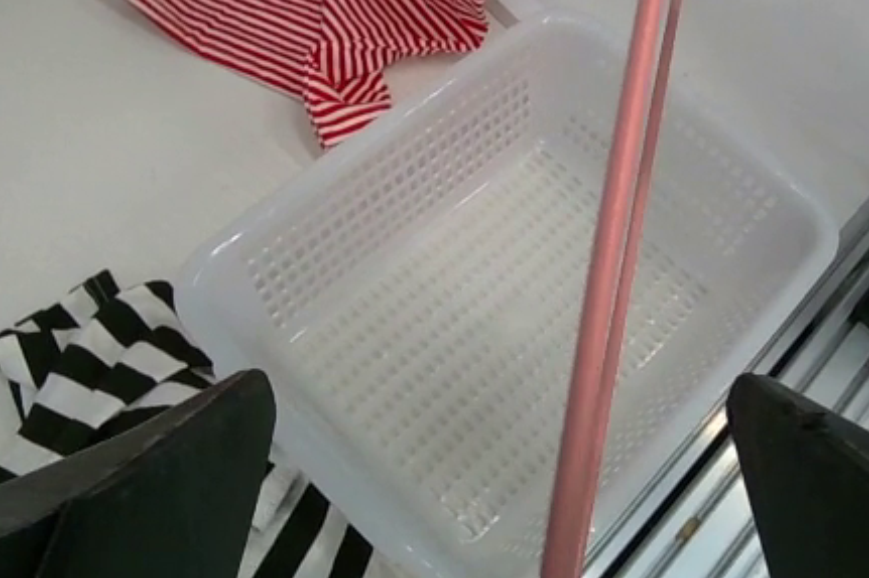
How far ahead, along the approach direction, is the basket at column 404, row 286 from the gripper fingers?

27.7 centimetres

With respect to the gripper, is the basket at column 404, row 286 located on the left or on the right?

left

